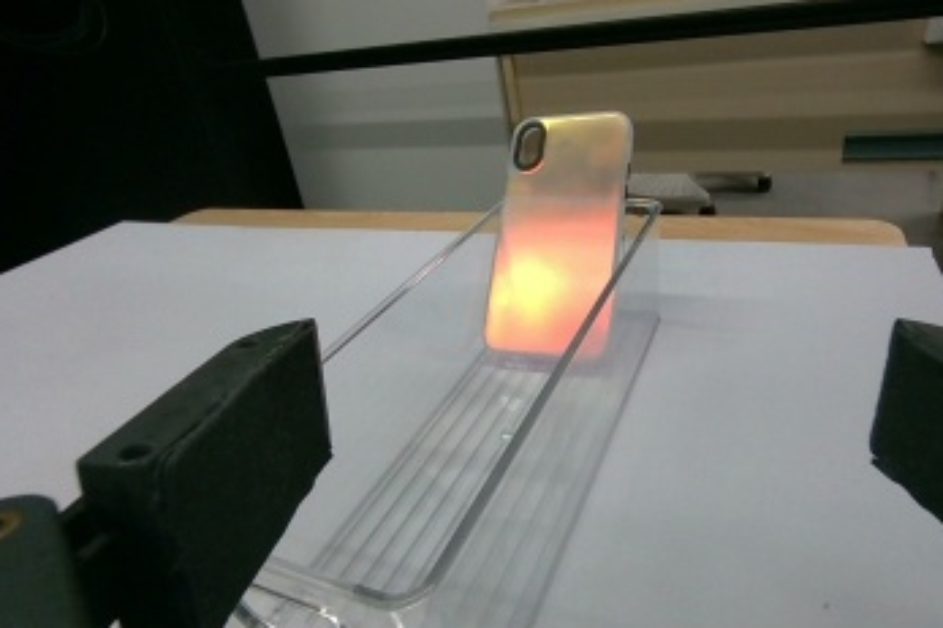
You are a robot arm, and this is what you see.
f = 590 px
### How long is the phone please?
A) 3.1 inches
B) 10.1 inches
C) 5.6 inches
C

### I'm curious how wide the phone is.
A) 2.7 inches
B) 0.5 inches
C) 1.5 inches
D) 0.9 inches
A

### distance from camera to the tray?
A) 5.0 inches
B) 17.0 inches
C) 9.2 inches
D) 31.4 inches
C

### Kindly provide the distance between the tray @ (419,547) and the phone @ (563,202).
A) 7.7 inches
B) 22.0 inches
C) 4.6 inches
D) 13.0 inches
A

